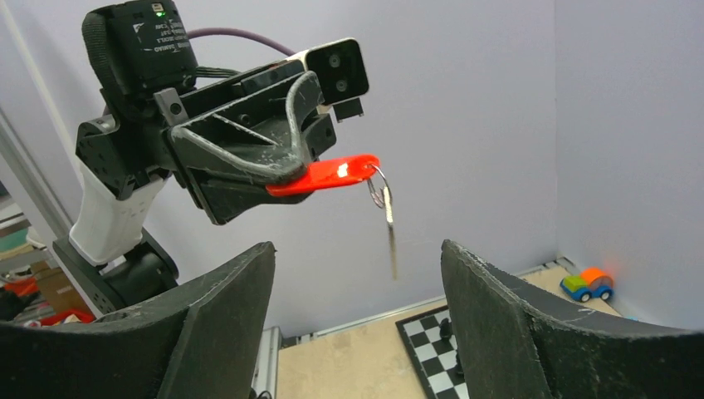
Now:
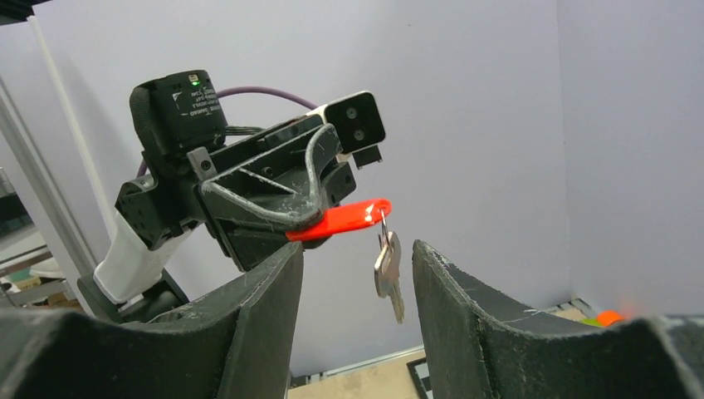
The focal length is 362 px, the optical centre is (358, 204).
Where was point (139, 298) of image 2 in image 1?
[122, 260]
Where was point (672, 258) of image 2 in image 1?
[656, 214]
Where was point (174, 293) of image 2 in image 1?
[158, 254]
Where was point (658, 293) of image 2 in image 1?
[641, 248]
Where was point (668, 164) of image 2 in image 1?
[659, 118]
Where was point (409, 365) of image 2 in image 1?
[398, 323]
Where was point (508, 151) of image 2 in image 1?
[498, 109]
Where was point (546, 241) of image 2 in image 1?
[534, 201]
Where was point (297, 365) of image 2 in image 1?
[287, 327]
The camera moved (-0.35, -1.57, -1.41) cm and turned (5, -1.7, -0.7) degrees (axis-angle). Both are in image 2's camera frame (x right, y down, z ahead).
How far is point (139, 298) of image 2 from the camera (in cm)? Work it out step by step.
In image 1: (122, 260)
Lens distortion: small
Corrected for the turn = (122, 260) rotated by (-5, 1.7, 0.7) degrees = (132, 289)
Shift in y = 289 - 298 = -9 px, too small to triangulate
Estimated depth: about 48.8 cm
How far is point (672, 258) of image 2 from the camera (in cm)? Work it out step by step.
In image 1: (656, 214)
Lens distortion: small
Corrected for the turn = (656, 214) rotated by (-5, 1.7, 0.7) degrees = (676, 250)
Shift in y = 250 - 258 = -8 px, too small to triangulate
Estimated depth: about 60.6 cm
